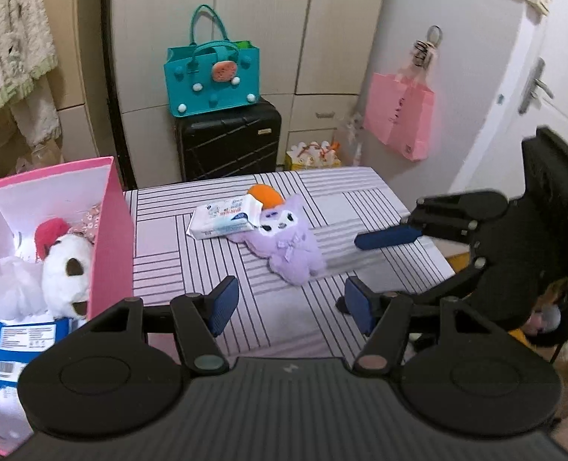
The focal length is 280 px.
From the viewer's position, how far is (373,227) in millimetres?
391

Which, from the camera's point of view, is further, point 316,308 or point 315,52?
point 315,52

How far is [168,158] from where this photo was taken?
3.470ft

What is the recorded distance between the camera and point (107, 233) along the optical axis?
21.0cm

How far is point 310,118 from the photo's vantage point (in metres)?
1.200

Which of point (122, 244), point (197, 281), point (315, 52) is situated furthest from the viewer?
point (315, 52)

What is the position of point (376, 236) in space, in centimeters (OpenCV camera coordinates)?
(7.9, 0.6, 23.1)

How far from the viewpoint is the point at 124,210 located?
284 mm

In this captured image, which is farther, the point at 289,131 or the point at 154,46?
the point at 289,131

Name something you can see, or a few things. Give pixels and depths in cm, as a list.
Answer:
- purple plush toy [290, 248]: 30.5 cm
- table [166, 255]: 31.0 cm

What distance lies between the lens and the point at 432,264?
1.169 feet

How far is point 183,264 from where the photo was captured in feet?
1.005

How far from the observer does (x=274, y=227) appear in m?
0.317

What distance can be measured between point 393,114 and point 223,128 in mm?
623

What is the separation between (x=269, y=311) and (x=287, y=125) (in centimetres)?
105.7

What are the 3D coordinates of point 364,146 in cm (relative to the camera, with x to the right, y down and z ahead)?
(38.0, -39.1, 123.5)

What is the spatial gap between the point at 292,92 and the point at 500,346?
3.861 feet

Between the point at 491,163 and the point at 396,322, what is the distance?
1022 millimetres
